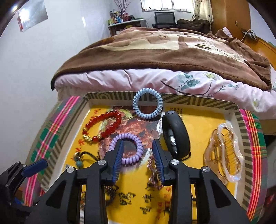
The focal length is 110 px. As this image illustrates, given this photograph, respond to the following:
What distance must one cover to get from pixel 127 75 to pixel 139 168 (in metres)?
0.358

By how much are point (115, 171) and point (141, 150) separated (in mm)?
78

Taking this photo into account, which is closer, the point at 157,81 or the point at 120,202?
the point at 120,202

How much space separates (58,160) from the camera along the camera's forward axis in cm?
14.7

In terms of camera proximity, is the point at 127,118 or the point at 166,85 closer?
the point at 127,118

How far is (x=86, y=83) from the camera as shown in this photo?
447mm

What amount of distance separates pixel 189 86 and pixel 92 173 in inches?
14.42

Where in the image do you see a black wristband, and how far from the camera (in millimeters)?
[176,136], 107 millimeters

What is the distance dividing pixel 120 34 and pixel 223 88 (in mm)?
870

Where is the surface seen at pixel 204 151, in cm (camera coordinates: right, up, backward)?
(10.3, -5.6, -13.2)

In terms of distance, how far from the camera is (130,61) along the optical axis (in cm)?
43.9

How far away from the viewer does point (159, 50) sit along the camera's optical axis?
511mm

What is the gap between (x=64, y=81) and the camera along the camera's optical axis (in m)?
0.465

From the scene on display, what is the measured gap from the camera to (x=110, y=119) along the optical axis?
0.202 meters

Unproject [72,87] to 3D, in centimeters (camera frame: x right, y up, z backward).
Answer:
(-35.4, 15.0, -48.7)

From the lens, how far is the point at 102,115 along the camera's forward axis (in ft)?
0.667

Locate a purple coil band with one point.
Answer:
(127, 149)

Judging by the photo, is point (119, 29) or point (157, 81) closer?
point (157, 81)

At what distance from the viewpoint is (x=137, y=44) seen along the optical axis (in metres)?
0.601

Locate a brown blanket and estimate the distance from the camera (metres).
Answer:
[164,51], 0.497 metres
